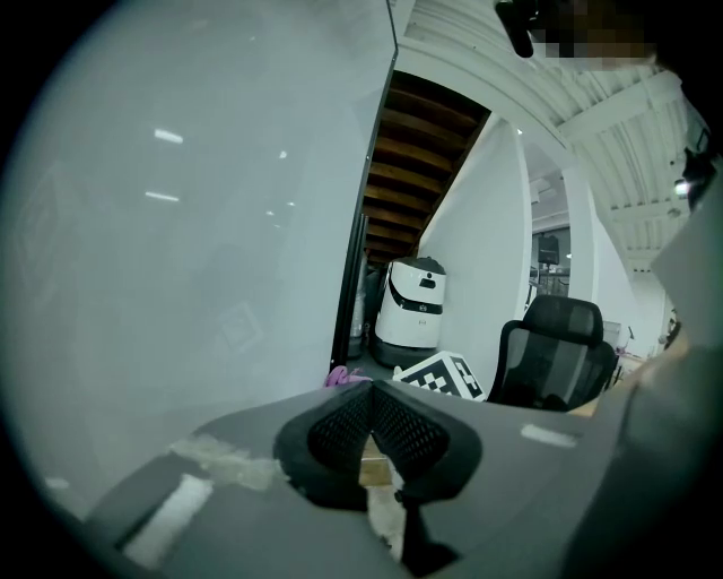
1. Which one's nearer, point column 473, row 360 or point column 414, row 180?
point column 473, row 360
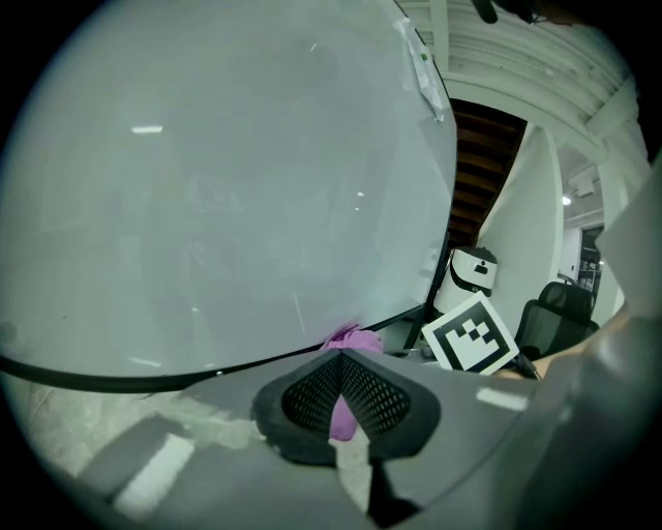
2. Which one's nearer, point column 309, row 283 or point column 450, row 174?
point column 309, row 283
